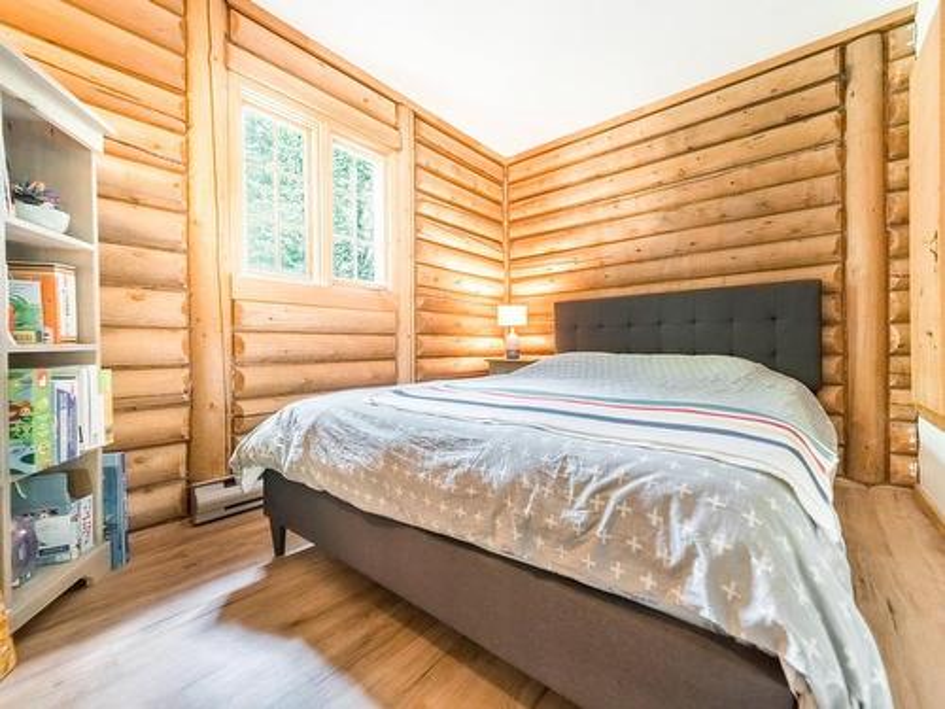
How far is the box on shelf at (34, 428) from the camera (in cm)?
135.8
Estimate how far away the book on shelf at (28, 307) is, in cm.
143.7
